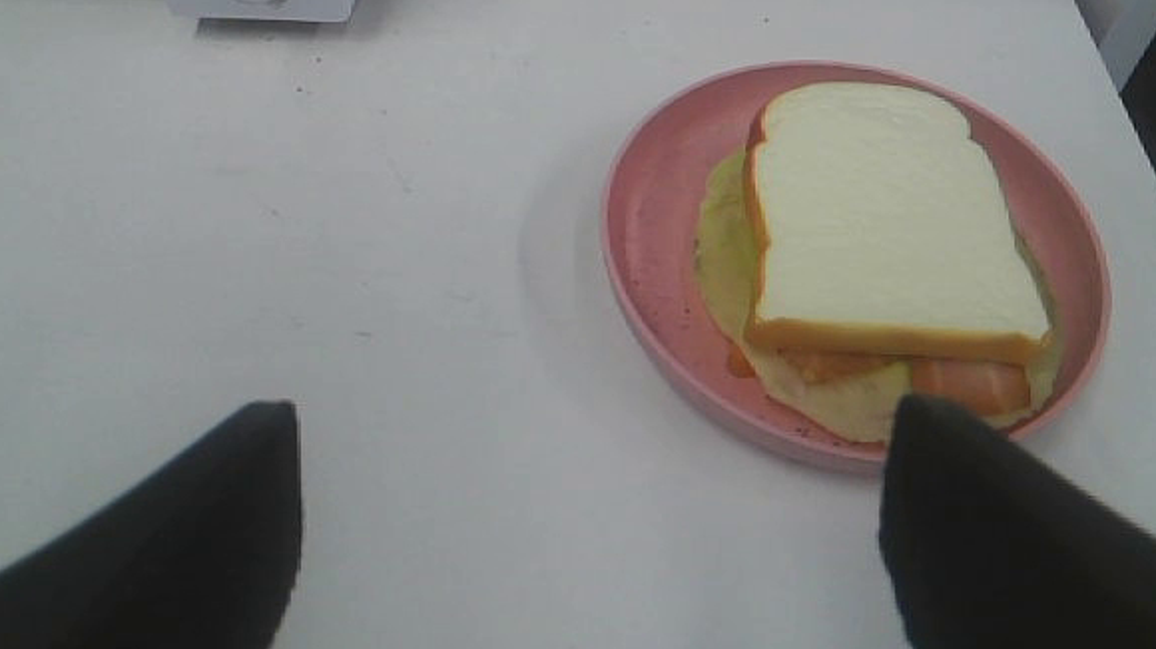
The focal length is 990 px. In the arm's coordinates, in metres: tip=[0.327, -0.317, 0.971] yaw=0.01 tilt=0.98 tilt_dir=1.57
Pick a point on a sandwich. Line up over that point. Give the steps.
Sandwich: at (891, 235)
Going straight down, the gripper lands: below the image
Offset right in the image ~ 0.128 m
Offset up in the image ~ 0.171 m
Image right, in the arm's axes = (cos(yaw), sin(yaw)) = (cos(0.01), sin(0.01)) = (1.000, 0.010)
Image up, in the arm's axes = (-sin(yaw), cos(yaw)) = (-0.010, 1.000)
Move = offset right * image right + offset up * image up = 0.128 * (1.000, 0.010) + 0.171 * (-0.010, 1.000) = (0.126, 0.172) m
Goal = tip + move = (0.327, -0.317) + (0.126, 0.172) = (0.453, -0.145) m
Length of the move = sqrt(0.126**2 + 0.172**2) = 0.213 m
Lined up before moving (within 0.02 m)? 0.213 >= 0.02, so no
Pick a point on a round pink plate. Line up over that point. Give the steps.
Round pink plate: at (646, 253)
Going straight down, the gripper lands: below the image
Offset right in the image ~ 0.037 m
Offset up in the image ~ 0.190 m
Image right, in the arm's axes = (cos(yaw), sin(yaw)) = (cos(0.01), sin(0.01)) = (1.000, 0.010)
Image up, in the arm's axes = (-sin(yaw), cos(yaw)) = (-0.010, 1.000)
Move = offset right * image right + offset up * image up = 0.037 * (1.000, 0.010) + 0.190 * (-0.010, 1.000) = (0.035, 0.190) m
Goal = tip + move = (0.327, -0.317) + (0.035, 0.190) = (0.362, -0.127) m
Length of the move = sqrt(0.035**2 + 0.190**2) = 0.193 m
Lined up before moving (within 0.02 m)? 0.193 >= 0.02, so no
